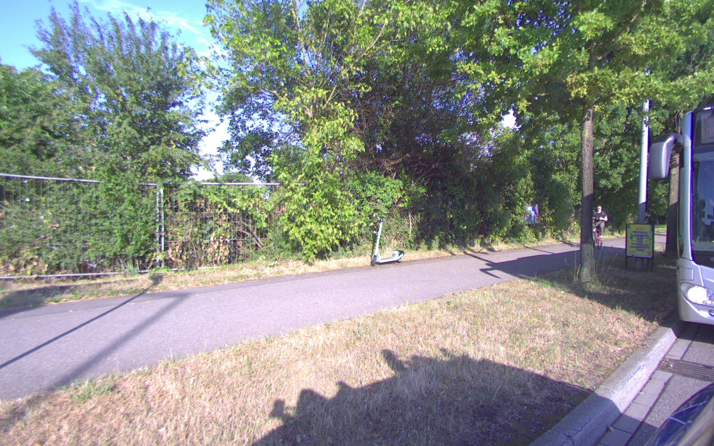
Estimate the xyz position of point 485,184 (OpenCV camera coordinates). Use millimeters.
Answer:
(4838, -1407, 14933)

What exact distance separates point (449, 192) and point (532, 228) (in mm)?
6164

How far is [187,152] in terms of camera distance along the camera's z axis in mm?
8449

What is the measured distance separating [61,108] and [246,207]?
12.8ft

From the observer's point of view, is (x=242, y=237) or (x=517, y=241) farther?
(x=517, y=241)

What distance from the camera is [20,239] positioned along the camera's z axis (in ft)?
23.7

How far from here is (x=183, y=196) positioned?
795cm

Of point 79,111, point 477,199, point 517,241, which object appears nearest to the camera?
point 79,111

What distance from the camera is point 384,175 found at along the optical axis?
11.4m

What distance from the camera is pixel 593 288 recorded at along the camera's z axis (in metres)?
7.19

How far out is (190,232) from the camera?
29.2ft

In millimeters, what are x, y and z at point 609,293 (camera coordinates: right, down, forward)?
(4320, 1160, 6760)

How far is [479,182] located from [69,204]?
12656 millimetres

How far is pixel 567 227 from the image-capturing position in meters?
21.4

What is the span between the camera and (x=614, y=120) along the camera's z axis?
12.9 metres

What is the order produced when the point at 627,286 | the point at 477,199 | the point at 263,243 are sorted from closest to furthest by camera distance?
1. the point at 627,286
2. the point at 263,243
3. the point at 477,199

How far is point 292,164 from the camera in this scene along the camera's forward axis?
30.5 ft

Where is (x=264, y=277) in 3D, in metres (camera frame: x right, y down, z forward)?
(-1.77, 1.01, 7.63)

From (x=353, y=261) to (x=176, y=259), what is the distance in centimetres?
437

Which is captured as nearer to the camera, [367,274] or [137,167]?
[367,274]

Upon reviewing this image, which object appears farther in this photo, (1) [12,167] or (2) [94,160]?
(2) [94,160]

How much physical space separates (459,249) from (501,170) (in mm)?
3798

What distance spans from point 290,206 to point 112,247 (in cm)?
356
